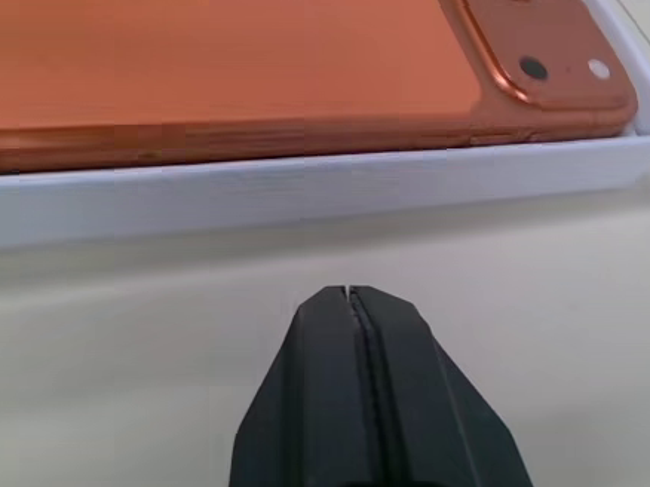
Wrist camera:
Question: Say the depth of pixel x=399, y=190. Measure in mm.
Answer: 132 mm

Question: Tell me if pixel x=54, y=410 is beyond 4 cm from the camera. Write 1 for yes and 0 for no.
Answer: 1

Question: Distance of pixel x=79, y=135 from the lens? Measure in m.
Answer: 0.103 m

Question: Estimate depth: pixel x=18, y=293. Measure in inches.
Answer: 4.0 in

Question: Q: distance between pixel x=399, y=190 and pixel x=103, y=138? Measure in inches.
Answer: 2.5 in

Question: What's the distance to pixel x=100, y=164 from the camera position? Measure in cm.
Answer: 10.5 cm

